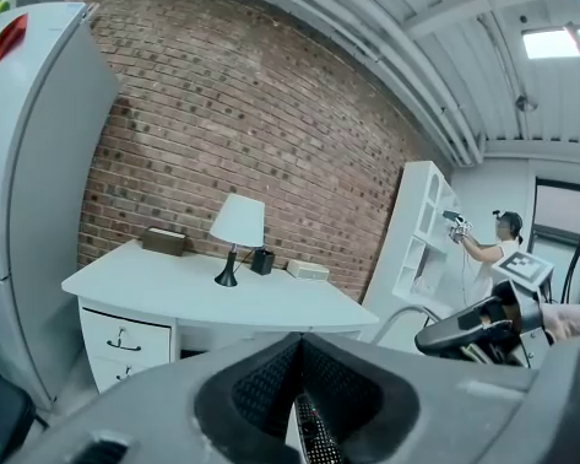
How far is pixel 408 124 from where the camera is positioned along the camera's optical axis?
154.3 cm

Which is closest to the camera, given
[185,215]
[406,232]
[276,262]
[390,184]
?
[185,215]

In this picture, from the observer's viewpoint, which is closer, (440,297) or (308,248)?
(308,248)

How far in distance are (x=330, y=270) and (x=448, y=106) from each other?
1857 mm

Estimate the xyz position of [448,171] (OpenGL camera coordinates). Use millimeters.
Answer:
(2169, 876, -2026)

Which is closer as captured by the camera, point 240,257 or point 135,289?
point 135,289

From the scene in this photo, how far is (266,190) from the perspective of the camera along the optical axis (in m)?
1.104

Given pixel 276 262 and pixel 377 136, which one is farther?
pixel 377 136

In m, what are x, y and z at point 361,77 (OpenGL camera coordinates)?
(0.565, 1.281, -1.230)

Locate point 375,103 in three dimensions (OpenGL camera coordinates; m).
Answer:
(0.716, 1.110, -1.331)

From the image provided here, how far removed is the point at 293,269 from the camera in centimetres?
115.2

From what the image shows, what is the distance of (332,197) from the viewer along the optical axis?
1305mm

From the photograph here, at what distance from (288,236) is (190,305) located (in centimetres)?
78.7

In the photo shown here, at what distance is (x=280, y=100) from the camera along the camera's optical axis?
1.028 m

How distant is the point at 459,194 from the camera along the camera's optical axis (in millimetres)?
2008

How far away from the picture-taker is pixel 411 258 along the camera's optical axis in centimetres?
143.9

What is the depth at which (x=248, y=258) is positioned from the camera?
1.107m

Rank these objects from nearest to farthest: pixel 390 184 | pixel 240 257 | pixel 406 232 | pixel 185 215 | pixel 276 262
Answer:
pixel 185 215 → pixel 240 257 → pixel 276 262 → pixel 406 232 → pixel 390 184

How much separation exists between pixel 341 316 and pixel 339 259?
2.335 ft

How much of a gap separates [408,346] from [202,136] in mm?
1921

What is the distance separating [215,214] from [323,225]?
2.375ft

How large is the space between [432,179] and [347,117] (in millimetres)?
934

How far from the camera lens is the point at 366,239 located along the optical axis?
1.524 metres
